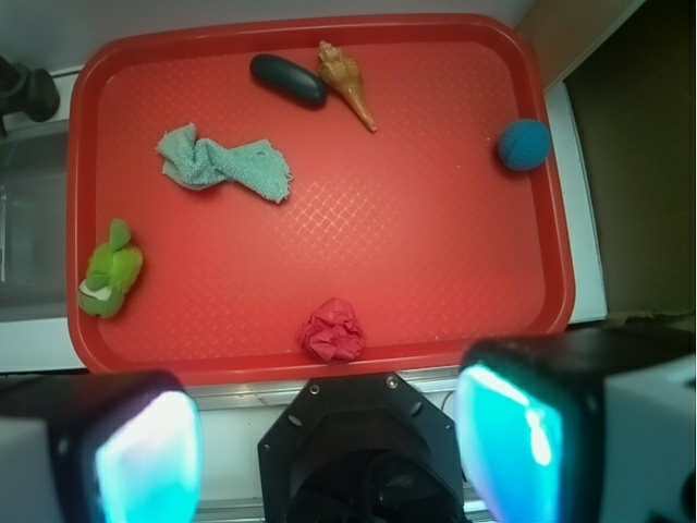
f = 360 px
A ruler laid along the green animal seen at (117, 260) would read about 0.065 meters.
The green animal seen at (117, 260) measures 0.035 meters across.
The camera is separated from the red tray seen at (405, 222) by 0.293 meters.
